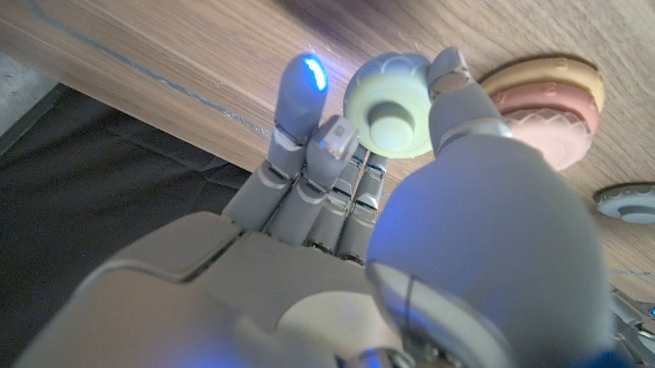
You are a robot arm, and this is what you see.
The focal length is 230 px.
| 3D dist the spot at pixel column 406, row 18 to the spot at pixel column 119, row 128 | 70.7 cm |
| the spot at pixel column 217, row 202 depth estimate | 61.1 cm |
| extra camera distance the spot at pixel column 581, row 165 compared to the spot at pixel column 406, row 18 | 6.8 cm |
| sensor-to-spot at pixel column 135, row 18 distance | 26.5 cm |
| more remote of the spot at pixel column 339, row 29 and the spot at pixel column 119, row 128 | the spot at pixel column 119, row 128 |
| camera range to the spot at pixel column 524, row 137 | 17.0 cm |
